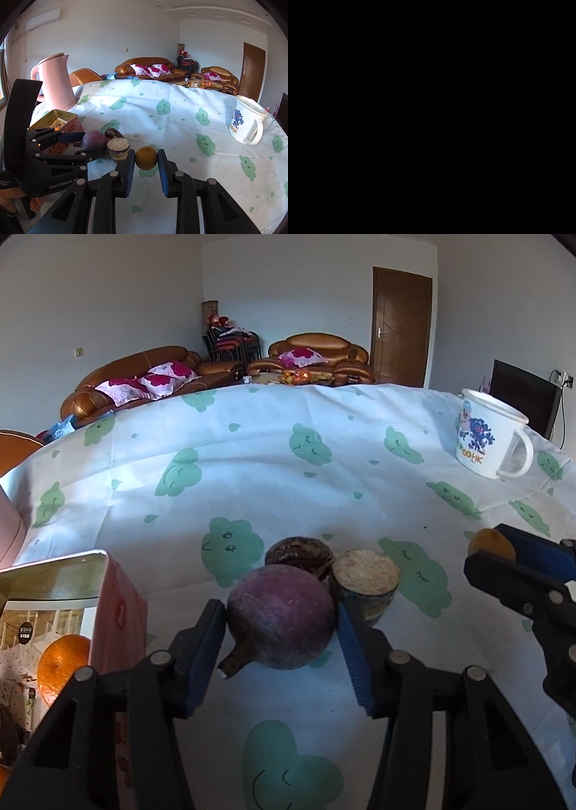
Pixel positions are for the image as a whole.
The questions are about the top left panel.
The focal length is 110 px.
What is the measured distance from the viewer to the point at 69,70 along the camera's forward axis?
1.751 meters

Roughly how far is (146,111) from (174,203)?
0.787 ft

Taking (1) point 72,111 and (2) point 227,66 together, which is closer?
(1) point 72,111

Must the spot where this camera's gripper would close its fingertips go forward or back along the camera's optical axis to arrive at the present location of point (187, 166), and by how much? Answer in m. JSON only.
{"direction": "forward", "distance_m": 0.035}

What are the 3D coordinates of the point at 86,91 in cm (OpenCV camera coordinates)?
(-25.3, -13.9, 41.2)

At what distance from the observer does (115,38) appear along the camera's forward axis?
2.056 metres

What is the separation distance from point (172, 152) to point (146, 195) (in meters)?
0.090

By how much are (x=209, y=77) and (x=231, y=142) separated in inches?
126.61

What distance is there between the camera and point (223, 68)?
258.7 centimetres

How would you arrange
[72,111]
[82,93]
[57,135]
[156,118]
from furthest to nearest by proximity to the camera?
[82,93] > [72,111] > [156,118] > [57,135]

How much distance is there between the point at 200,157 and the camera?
0.177 meters

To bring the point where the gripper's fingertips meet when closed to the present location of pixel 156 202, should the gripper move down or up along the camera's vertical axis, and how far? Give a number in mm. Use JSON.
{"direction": "down", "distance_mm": 68}

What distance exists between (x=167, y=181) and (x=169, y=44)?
14.460 ft

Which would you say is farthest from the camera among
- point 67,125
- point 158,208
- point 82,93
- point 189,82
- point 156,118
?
point 189,82

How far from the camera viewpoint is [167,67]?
3038 millimetres

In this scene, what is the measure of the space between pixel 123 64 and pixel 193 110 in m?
2.636

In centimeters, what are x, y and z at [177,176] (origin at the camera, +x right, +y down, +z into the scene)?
(2.4, 3.9, 7.3)

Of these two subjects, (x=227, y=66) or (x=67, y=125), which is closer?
(x=67, y=125)

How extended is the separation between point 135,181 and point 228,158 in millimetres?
183

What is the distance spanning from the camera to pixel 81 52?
172.2 cm

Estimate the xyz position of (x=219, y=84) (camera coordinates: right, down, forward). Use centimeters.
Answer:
(191.9, -102.8, 228.2)

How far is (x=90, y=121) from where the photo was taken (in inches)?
11.06

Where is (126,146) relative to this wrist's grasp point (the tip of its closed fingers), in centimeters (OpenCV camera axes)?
(-3.1, -0.3, 3.6)

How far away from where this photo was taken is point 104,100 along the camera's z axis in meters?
0.372

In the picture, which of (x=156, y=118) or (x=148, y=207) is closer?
(x=148, y=207)

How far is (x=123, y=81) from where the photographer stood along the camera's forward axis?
389 mm

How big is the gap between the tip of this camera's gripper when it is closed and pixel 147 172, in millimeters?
50
